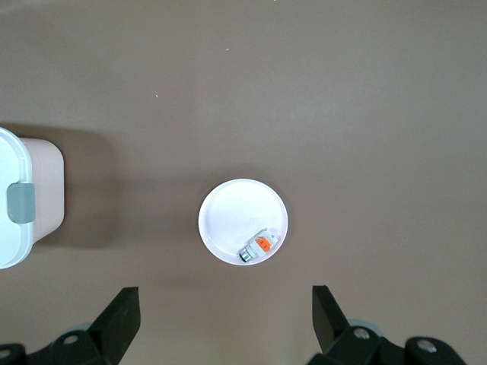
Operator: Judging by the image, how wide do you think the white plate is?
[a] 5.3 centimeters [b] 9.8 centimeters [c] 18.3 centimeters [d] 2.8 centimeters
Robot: [c]
